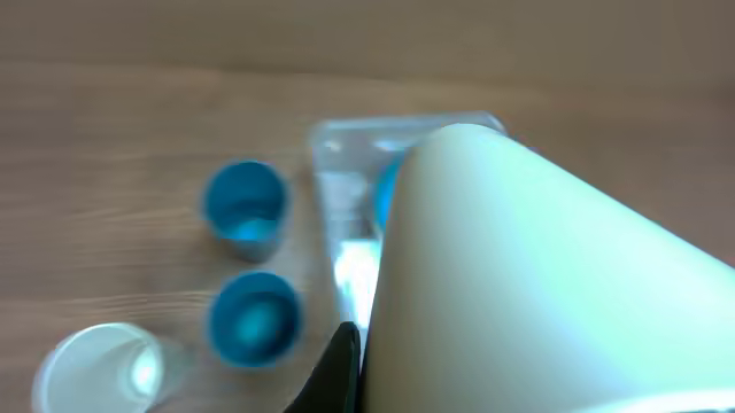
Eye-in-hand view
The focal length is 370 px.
Question: Point <126, 297> is how far from the camera?
a) 48.1 centimetres b) 31.3 centimetres
Answer: a

Question: How much distance separates the camera from point <208, 43>?
a) 33.8 centimetres b) 58.1 centimetres
Answer: b

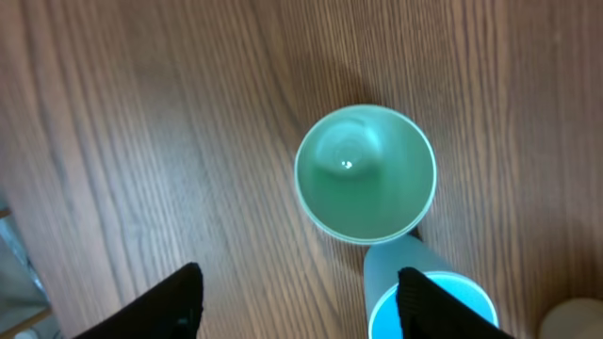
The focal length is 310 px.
Question: Point <420, 106> is how far from the camera?
a) 23.8 centimetres b) 46.0 centimetres
Answer: a

Question: How much distance separates the camera from point <484, 18>?
a) 22.4 centimetres b) 41.9 centimetres c) 78.5 centimetres
Answer: a

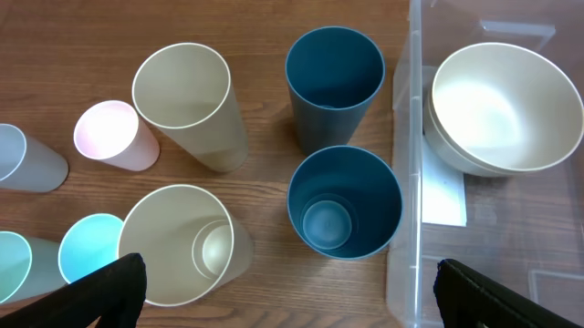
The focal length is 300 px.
Question: Point <159, 197> is how far from the camera?
a) 24.2 centimetres b) 12.0 centimetres
Answer: a

Question: How much distance separates the camera from point <389, 73>?
a) 45.6 centimetres b) 115.0 centimetres c) 72.4 centimetres d) 28.7 centimetres
Answer: a

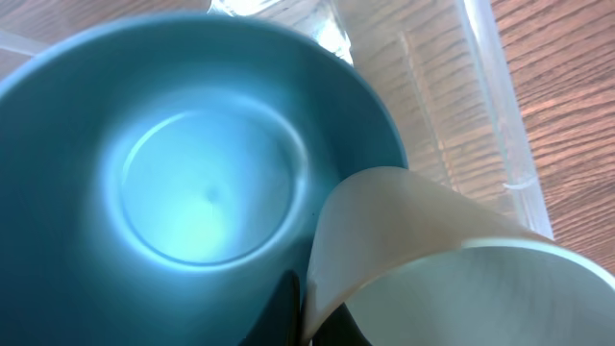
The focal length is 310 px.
Question: Point <443, 138> is how far from the camera?
a) 41.0 centimetres b) 21.4 centimetres c) 11.2 centimetres d) 5.9 centimetres
Answer: b

Question: How much distance separates the camera from point <323, 318>?
a) 9.8 centimetres b) 6.5 centimetres
Answer: b

